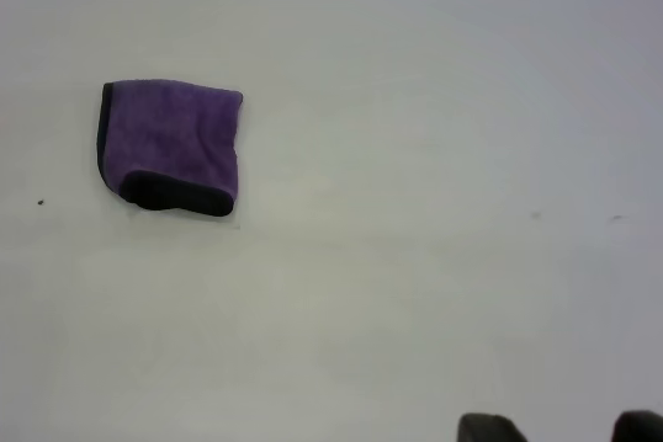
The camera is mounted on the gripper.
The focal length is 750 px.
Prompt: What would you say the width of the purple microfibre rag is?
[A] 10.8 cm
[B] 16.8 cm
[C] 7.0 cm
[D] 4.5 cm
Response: A

